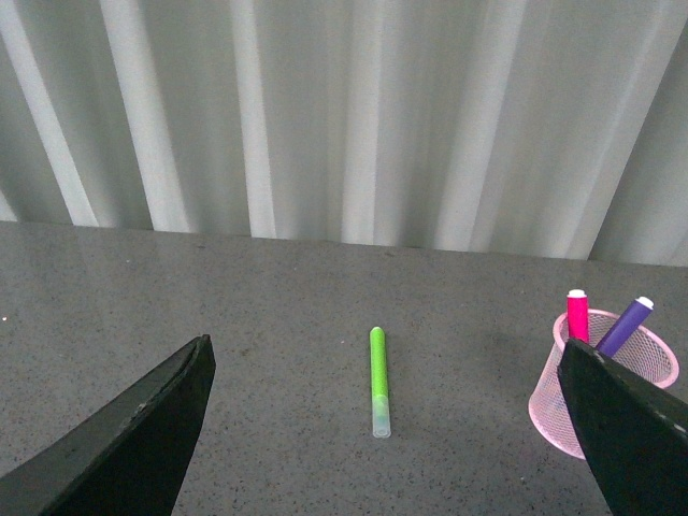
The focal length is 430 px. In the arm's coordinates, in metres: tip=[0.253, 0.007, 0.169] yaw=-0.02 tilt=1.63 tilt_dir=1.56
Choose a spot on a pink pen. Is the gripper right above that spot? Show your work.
Pink pen: pixel (576, 300)
Going straight down, the gripper lands: below the picture
Error right in the picture ≈ 0.162 m
Error up in the picture ≈ 0.185 m
Picture right, in the arm's axes = (cos(yaw), sin(yaw)) = (cos(-0.02), sin(-0.02)) = (1.000, -0.020)
Picture up, in the arm's axes = (-sin(yaw), cos(yaw)) = (0.020, 1.000)
Move = error right × picture right + error up × picture up = 0.162 × (1.000, -0.020) + 0.185 × (0.020, 1.000) = (0.166, 0.182) m
Goal = tip + move = (0.253, 0.007) + (0.166, 0.182) = (0.419, 0.189) m
Length of the move = √(0.166² + 0.182²) = 0.246 m
Lined up (within 0.02 m)? 0.246 ≥ 0.02, so no
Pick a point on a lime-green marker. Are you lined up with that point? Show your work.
Lime-green marker: pixel (378, 357)
Going straight down, the gripper lands: below the picture
Error right in the picture ≈ 0.032 m
Error up in the picture ≈ 0.276 m
Picture right, in the arm's axes = (cos(yaw), sin(yaw)) = (cos(-0.02), sin(-0.02)) = (1.000, -0.020)
Picture up, in the arm's axes = (-sin(yaw), cos(yaw)) = (0.020, 1.000)
Move = error right × picture right + error up × picture up = 0.032 × (1.000, -0.020) + 0.276 × (0.020, 1.000) = (0.038, 0.275) m
Goal = tip + move = (0.253, 0.007) + (0.038, 0.275) = (0.291, 0.282) m
Length of the move = √(0.038² + 0.275²) = 0.278 m
Lined up (within 0.02 m)? 0.278 ≥ 0.02, so no
